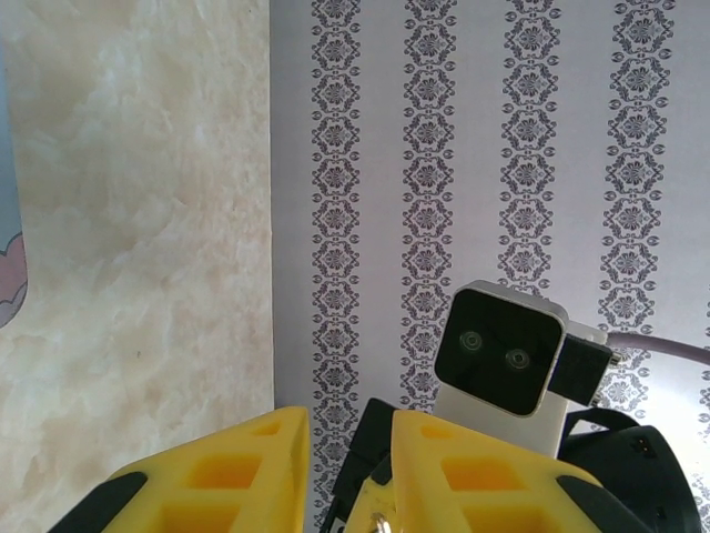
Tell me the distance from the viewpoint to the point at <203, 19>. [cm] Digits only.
38.5
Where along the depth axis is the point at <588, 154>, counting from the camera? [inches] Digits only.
22.7
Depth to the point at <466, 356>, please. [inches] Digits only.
6.7
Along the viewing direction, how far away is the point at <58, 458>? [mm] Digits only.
236
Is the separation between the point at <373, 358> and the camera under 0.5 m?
No.
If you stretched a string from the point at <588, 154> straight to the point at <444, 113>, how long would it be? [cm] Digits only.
19.9
